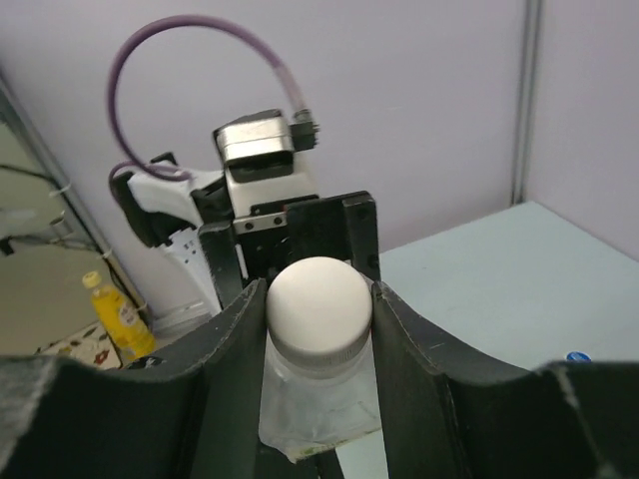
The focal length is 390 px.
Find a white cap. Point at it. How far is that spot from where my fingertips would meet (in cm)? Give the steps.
Where the fingertips would meet: pixel (320, 286), depth ≈ 14.9 cm
White cap: pixel (318, 299), depth ≈ 13.5 cm
Forward = object depth - fingertip depth = 13.5 - 14.9 = -1.4 cm
Right of the fingertips ≈ -0.1 cm
Down from the fingertips ≈ 0.3 cm
Distance = sqrt(forward^2 + right^2 + down^2) = sqrt((-1.4)^2 + (-0.1)^2 + 0.3^2) = 1.4 cm
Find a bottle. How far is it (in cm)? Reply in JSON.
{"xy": [127, 329], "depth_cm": 80.4}
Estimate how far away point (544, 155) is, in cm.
95.0
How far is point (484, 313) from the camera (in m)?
0.764
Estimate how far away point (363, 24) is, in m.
0.757
